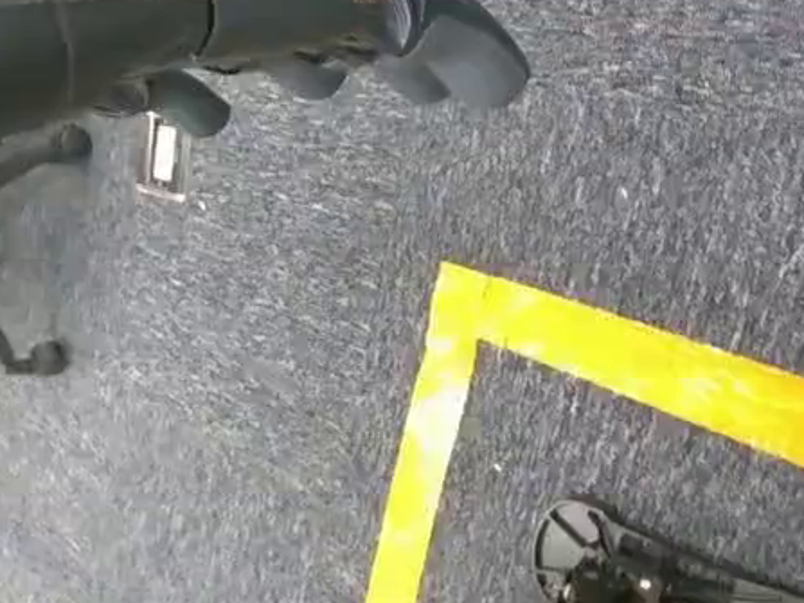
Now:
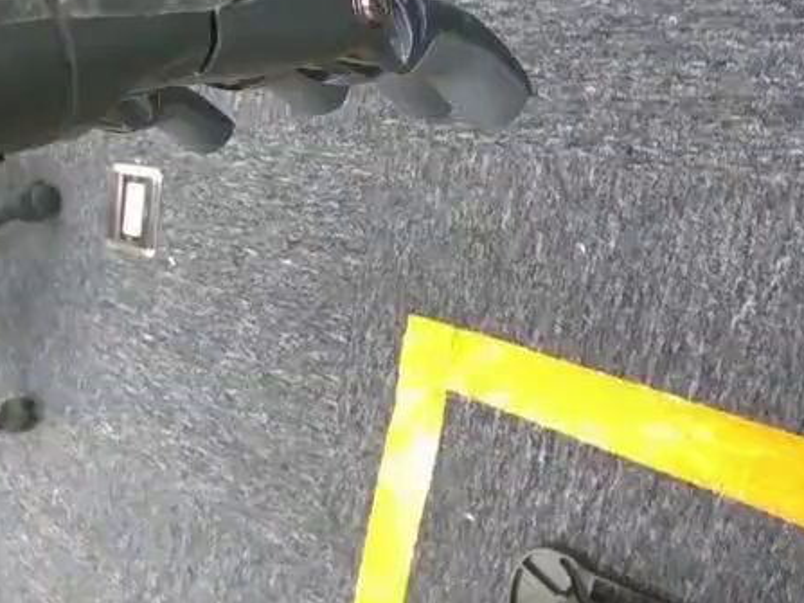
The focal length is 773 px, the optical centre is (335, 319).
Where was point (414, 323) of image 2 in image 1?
[446, 269]
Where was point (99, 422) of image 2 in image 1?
[127, 367]
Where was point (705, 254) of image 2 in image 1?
[756, 200]
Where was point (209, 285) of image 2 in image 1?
[239, 230]
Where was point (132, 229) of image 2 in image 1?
[162, 173]
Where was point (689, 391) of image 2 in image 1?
[731, 343]
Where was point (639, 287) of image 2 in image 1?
[682, 234]
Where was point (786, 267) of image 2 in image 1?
out of view
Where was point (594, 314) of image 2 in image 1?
[634, 262]
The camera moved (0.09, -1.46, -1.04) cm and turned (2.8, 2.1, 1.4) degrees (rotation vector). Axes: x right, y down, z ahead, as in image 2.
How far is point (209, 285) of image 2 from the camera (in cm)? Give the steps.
Same point in image 1: (239, 230)
Lens distortion: small
Corrected for the turn = (239, 230) rotated by (-2.8, -2.1, -1.4) degrees = (209, 270)
Shift in y = 270 - 285 = -15 px
Pixels from centre = 270 - 319 = -49 px
Depth = (focal length * move down - pixels from centre * move ahead) / shift = (773 * (-1.46) - (-49) * (-1.04)) / (-15) = (-1128.58 - 50.96) / (-15) = -1179.54 / (-15) = 78.6 cm
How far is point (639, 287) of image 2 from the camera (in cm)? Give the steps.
Same point in image 1: (682, 234)
Lens distortion: small
Corrected for the turn = (682, 234) rotated by (-2.8, -2.1, -1.4) degrees = (645, 265)
Shift in y = 265 - 287 = -22 px
Pixels from centre = 265 - 319 = -54 px
Depth = (focal length * move down - pixels from centre * move ahead) / shift = (773 * (-1.46) - (-54) * (-1.04)) / (-22) = (-1128.58 - 56.16) / (-22) = -1184.74 / (-22) = 53.9 cm
